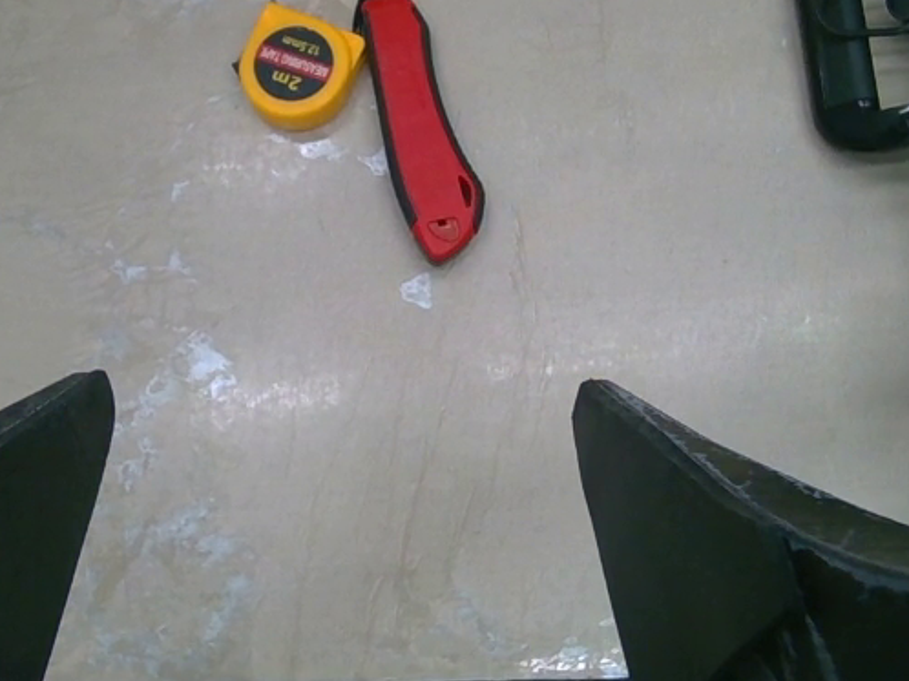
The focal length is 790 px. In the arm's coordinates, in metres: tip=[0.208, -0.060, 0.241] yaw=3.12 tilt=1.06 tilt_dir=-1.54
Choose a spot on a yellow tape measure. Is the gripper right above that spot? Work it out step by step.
Yellow tape measure: pixel (303, 55)
Spot straight below the gripper: (407, 419)
Offset right in the image ≈ -0.050 m
Offset up in the image ≈ 0.178 m
Image right, in the arm's axes = (cos(yaw), sin(yaw)) = (cos(3.12), sin(3.12)) = (-1.000, 0.022)
Image up, in the arm's axes = (-sin(yaw), cos(yaw)) = (-0.022, -1.000)
Move = offset right × image right + offset up × image up = -0.050 × (-1.000, 0.022) + 0.178 × (-0.022, -1.000) = (0.046, -0.179) m
Target = tip + move = (0.208, -0.060) + (0.046, -0.179) = (0.254, -0.239) m
Distance to move = √(0.046² + (-0.179)²) = 0.185 m
Lined up (within 0.02 m)? 0.185 ≥ 0.02, so no
